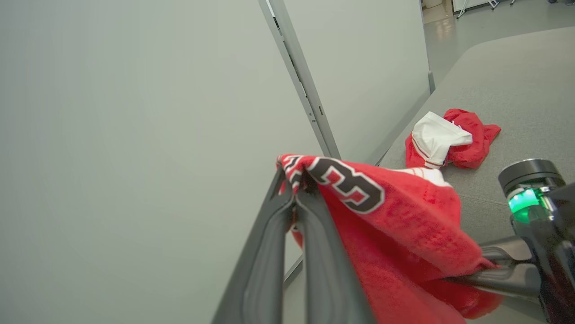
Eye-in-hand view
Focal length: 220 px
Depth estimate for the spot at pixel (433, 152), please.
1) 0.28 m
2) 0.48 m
2)
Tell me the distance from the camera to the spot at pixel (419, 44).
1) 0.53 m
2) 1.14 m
2)
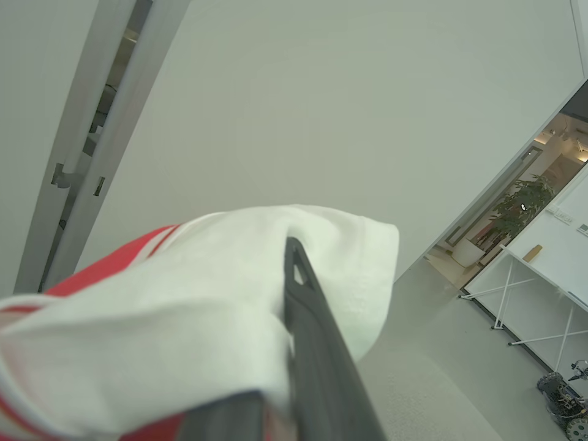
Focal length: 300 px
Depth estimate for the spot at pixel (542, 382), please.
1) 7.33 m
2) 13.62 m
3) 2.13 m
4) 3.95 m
3)
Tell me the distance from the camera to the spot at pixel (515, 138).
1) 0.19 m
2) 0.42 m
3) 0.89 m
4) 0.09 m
3)
